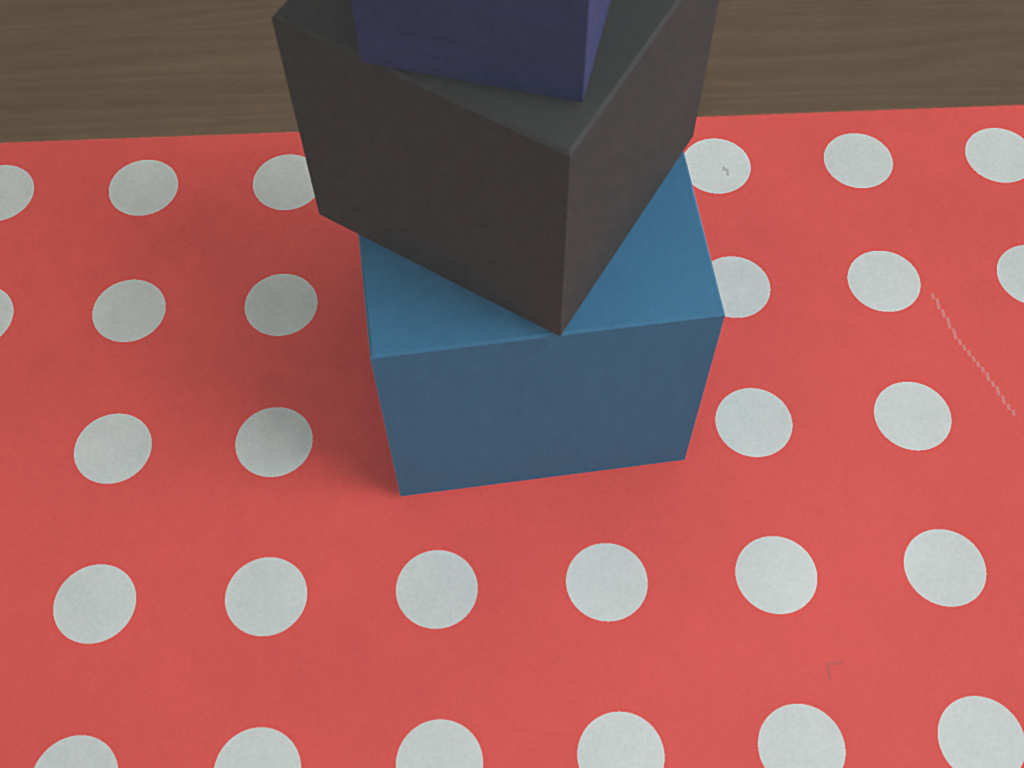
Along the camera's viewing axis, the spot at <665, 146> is twenty centimetres out.
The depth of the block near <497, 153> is sixteen centimetres.
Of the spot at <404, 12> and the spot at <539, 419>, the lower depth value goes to the spot at <404, 12>.
